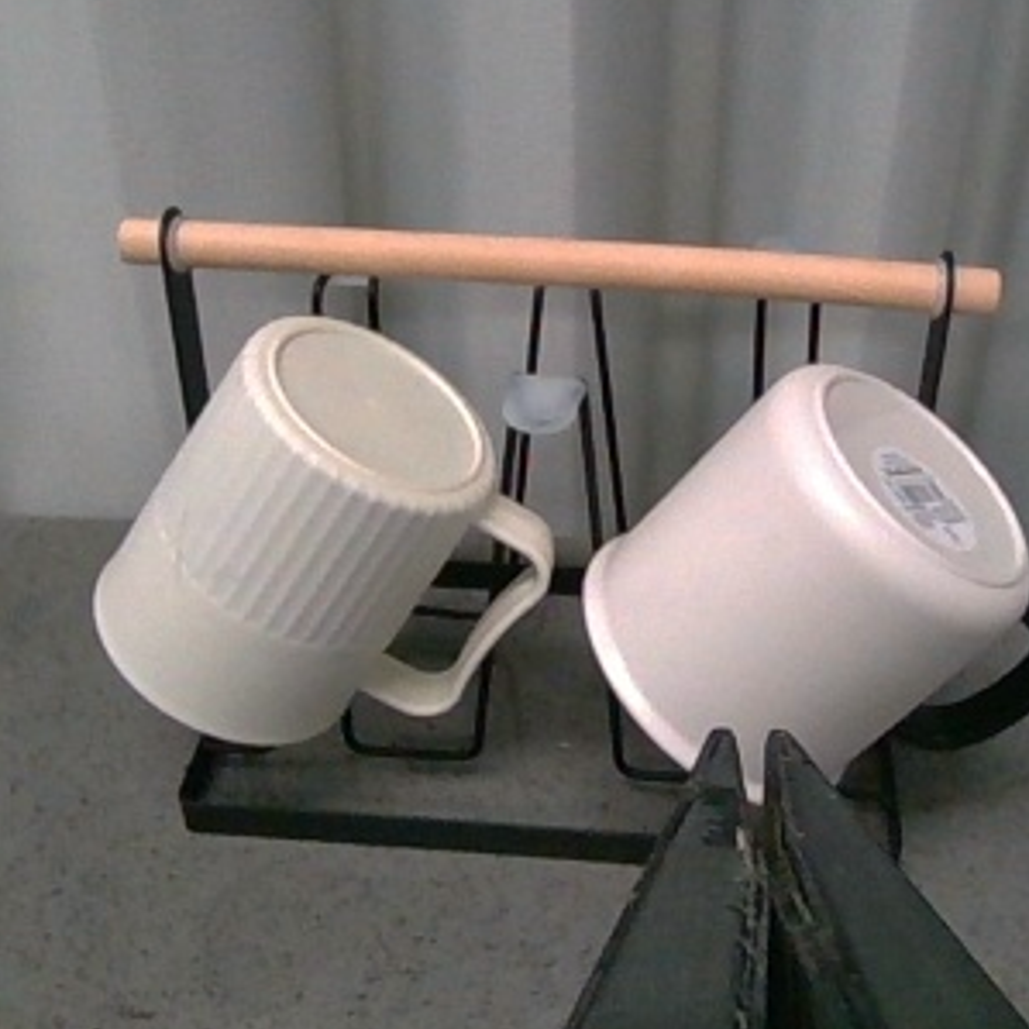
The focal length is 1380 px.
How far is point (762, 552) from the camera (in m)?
0.340
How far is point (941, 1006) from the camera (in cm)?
7.1
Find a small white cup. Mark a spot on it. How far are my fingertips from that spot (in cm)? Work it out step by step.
Where the fingertips would meet: at (711, 765), depth ≈ 10.0 cm
Small white cup: at (834, 559), depth ≈ 32.9 cm
Forward = object depth − fingertip depth = 32.9 − 10.0 = 22.9 cm
Right of the fingertips ≈ 4.7 cm
Down from the fingertips ≈ 0.2 cm
Total distance = √(forward² + right² + down²) = √(22.9² + 4.7² + 0.2²) = 23.4 cm
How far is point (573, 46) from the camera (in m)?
0.469
